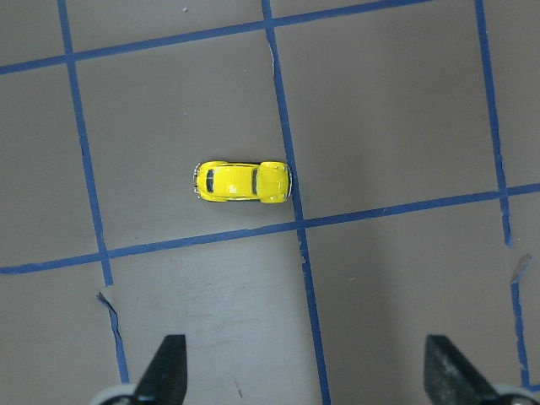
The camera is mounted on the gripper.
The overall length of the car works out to 4.4 inches.
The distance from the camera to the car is 16.9 inches.
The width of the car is 1.6 inches.
